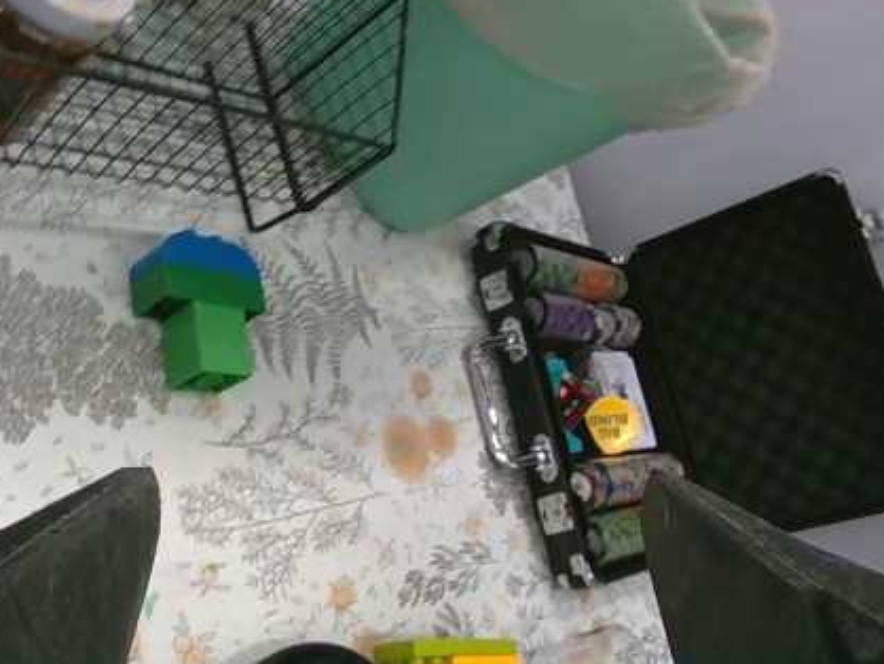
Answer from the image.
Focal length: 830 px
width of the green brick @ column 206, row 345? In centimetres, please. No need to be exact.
4 cm
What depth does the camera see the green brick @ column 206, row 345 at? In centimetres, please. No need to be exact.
42 cm
